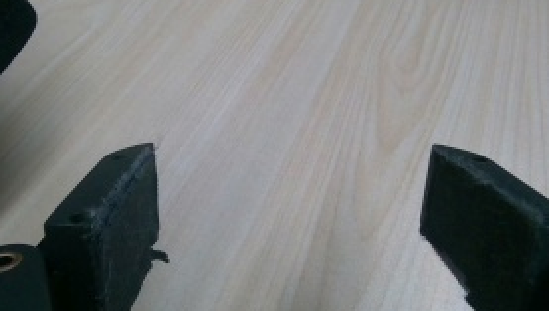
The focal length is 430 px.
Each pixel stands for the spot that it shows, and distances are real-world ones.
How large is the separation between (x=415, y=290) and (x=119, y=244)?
0.108 metres

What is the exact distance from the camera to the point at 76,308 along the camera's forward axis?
7.0 centimetres

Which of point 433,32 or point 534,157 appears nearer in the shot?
point 534,157

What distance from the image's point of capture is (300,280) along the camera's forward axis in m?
0.147

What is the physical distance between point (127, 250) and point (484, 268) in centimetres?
6.8

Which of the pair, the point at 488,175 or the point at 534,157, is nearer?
the point at 488,175

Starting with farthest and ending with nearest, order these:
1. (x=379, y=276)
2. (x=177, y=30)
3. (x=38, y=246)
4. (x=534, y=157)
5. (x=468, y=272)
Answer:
1. (x=177, y=30)
2. (x=534, y=157)
3. (x=379, y=276)
4. (x=468, y=272)
5. (x=38, y=246)

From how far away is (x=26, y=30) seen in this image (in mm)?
113

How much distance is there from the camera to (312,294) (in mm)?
145

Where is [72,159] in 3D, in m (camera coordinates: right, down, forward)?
(-0.082, 0.002, 0.170)

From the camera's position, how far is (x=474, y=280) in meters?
0.086

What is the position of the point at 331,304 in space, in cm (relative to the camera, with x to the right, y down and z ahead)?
(1.9, 4.9, 14.3)

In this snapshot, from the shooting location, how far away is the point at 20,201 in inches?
6.19

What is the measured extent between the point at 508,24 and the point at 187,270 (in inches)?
8.55

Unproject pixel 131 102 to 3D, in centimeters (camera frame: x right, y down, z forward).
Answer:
(-6.4, -2.4, 19.0)

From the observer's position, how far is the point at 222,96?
19.6cm

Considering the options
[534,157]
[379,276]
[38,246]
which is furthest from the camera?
[534,157]

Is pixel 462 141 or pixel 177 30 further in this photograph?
pixel 177 30

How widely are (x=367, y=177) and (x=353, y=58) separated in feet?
0.235

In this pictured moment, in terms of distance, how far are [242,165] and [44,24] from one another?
0.138m

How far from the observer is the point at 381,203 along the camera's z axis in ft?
0.550

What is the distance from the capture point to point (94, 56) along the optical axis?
8.15 inches

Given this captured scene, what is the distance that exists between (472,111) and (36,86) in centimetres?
20.1
